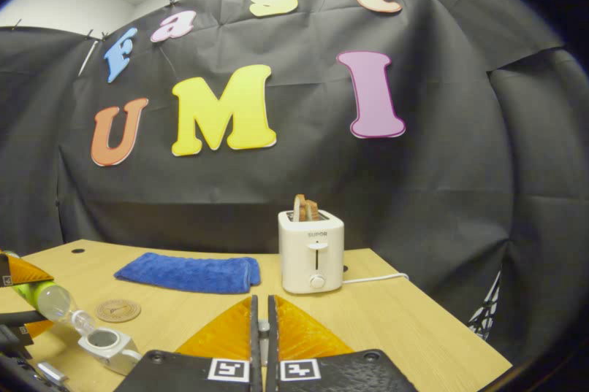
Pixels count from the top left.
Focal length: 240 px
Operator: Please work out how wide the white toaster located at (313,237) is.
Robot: 4.7 in
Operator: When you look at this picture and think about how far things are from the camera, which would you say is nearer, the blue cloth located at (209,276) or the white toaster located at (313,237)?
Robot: the white toaster
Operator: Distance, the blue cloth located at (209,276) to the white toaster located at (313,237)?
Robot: 10.5 in
